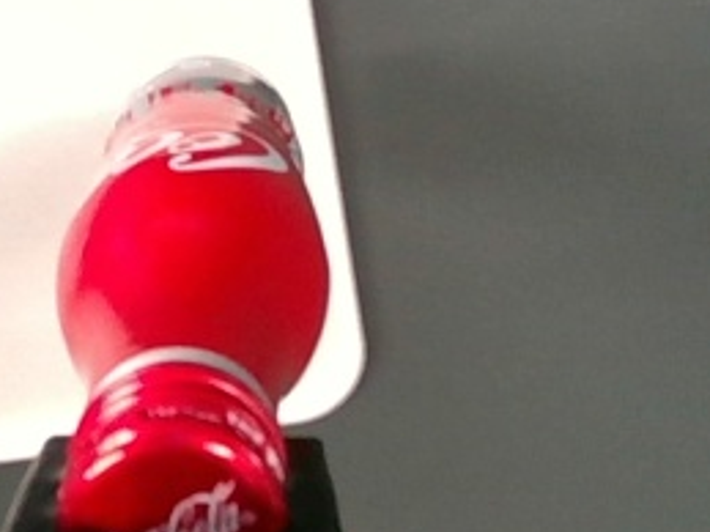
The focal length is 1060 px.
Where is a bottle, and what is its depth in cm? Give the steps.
Location: (190, 283)
Opposite edges: (67, 337), (319, 337)
Size in pixels = 319 - 67 = 252 px
True size ~ 4.1 cm
Distance = focal length * true size / size in pixels = 1060 * 4.1 / 252 = 17.2 cm
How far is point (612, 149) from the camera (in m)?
0.438
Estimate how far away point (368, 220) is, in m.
0.444
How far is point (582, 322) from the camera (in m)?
0.457
